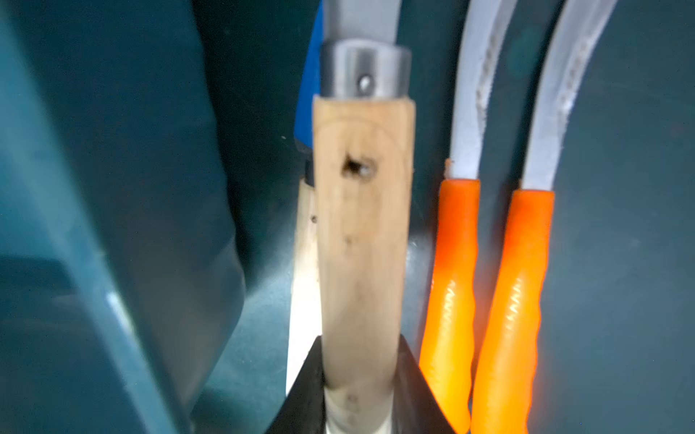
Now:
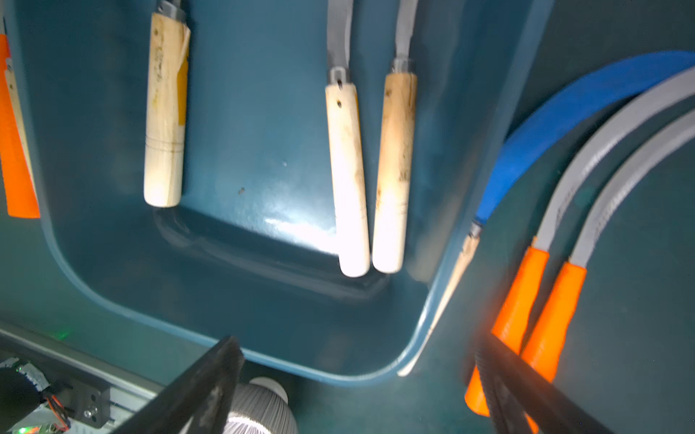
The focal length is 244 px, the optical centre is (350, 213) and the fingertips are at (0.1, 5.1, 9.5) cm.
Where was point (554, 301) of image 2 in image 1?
[508, 276]
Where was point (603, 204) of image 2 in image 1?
[563, 58]
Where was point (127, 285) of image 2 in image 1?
out of view
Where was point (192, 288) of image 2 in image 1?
out of view
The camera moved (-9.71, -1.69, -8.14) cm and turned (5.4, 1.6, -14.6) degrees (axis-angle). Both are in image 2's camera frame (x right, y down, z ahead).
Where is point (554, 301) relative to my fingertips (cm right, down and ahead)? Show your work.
Match in image 1: (508, 276)
Lens distortion: small
With the camera's turn undone = (508, 276) rotated by (-5.4, -1.6, 14.6) degrees = (480, 338)
Disparity in x = 480 - 554 = -74 px
Pixels from centre = 480 - 350 = 130 px
Depth = (focal length * move right - pixels from centre * move ahead) / disparity = (244 * (-9.71) - 130 * (-8.14)) / (-74) = (-2369.24 - (-1058.2)) / (-74) = -1311.04 / (-74) = 17.7 cm
Right of the camera: about 14.8 cm
Down from the camera: about 6.0 cm
Offset = (right, down, depth) - fingertips = (14.8, 6.0, 17.7) - (0.1, 5.1, 9.5) = (14.7, 0.9, 8.2) cm
Between the fingers? no
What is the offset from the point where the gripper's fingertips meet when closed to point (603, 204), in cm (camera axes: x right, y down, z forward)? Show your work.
Match in image 1: (563, 58)
Lens distortion: small
With the camera's turn undone = (563, 58) rotated by (-5.4, -1.6, 14.6) degrees = (570, 144)
Disparity in y = 144 - 204 = -60 px
Pixels from centre = 144 - 213 = -69 px
Depth = (focal length * move down - pixels from centre * move ahead) / disparity = (244 * (-1.69) - (-69) * (-8.14)) / (-60) = (-412.36 - 561.66) / (-60) = -974.02 / (-60) = 16.2 cm
Right of the camera = (x - centre x) * depth / focal length = (603 - 350) * 16.2 / 244 = 16.8 cm
Down from the camera = (y - centre y) * depth / focal length = (204 - 213) * 16.2 / 244 = -0.6 cm
Offset = (right, down, depth) - fingertips = (16.8, -0.6, 16.2) - (0.1, 5.1, 9.5) = (16.7, -5.7, 6.7) cm
Between the fingers? no
